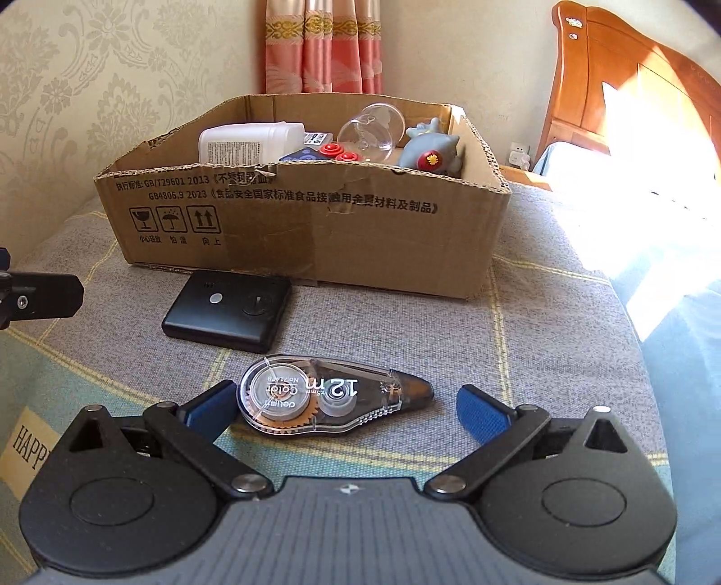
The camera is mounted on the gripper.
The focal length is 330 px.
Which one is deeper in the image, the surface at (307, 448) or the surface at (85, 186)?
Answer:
surface at (85, 186)
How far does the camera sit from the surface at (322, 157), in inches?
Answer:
9.3
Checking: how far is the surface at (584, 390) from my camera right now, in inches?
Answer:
6.0
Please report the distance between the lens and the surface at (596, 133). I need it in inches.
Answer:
33.8
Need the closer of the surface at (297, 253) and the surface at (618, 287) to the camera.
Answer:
surface at (297, 253)
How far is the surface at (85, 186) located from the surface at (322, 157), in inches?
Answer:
12.8
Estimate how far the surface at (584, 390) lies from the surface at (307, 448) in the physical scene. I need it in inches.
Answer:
6.0
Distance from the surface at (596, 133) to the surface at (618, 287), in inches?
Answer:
29.7
